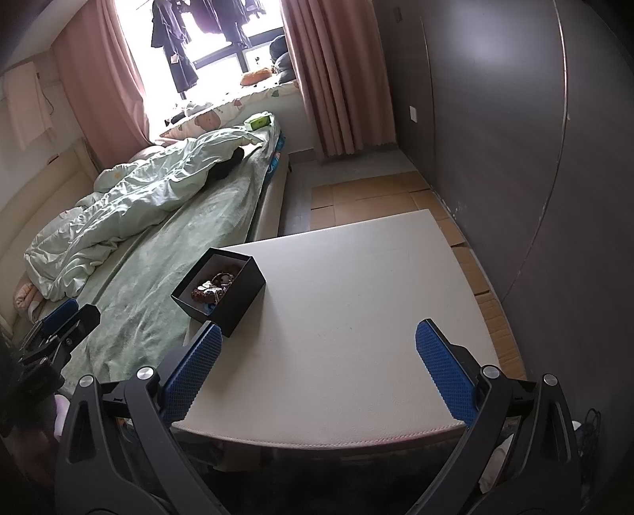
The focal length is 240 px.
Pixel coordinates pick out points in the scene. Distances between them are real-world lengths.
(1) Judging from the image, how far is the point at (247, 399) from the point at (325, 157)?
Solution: 1689 millimeters.
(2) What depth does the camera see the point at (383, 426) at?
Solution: 199 millimeters.
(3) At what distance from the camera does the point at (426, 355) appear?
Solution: 92 millimeters.
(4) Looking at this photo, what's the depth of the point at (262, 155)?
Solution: 994 millimeters.
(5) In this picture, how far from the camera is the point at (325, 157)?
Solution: 1684 millimeters.
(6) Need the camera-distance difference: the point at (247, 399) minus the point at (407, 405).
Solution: 43 millimeters.
